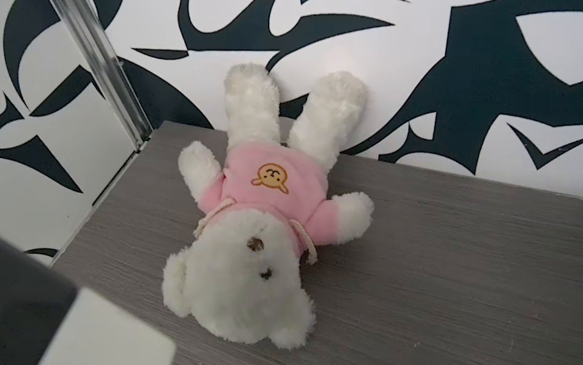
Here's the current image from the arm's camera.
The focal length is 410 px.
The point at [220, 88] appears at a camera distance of 24.0in.
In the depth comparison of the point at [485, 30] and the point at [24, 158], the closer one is the point at [485, 30].
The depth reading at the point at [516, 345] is 14.5in.
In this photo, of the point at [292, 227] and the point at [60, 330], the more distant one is the point at [292, 227].
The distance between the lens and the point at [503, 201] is 18.7in.
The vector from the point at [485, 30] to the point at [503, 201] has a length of 6.7in.
